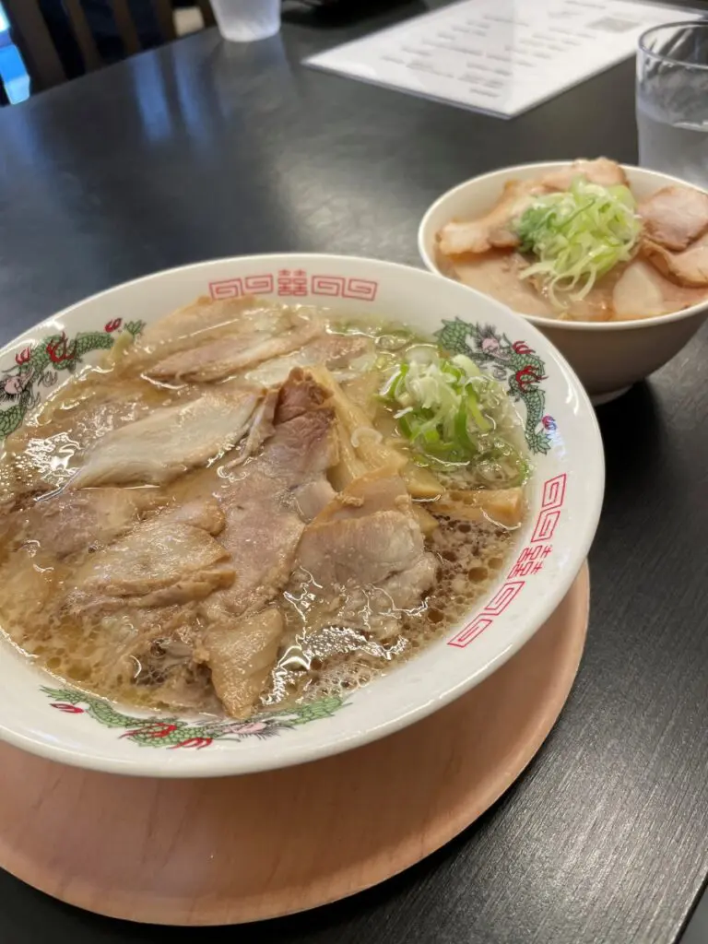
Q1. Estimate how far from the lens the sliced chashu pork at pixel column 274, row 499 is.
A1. It's roughly 34.3 centimeters from the lens.

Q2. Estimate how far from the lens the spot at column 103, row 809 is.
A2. It's roughly 30.5 centimeters from the lens.

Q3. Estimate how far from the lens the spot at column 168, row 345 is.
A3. It's roughly 40.7 centimeters from the lens.

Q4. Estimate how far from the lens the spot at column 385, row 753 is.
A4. It's roughly 31.1 centimeters from the lens.

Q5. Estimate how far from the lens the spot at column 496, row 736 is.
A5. It's roughly 31.4 centimeters from the lens.

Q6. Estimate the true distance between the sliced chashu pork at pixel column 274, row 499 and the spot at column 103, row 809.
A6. Around 10.6 centimeters.

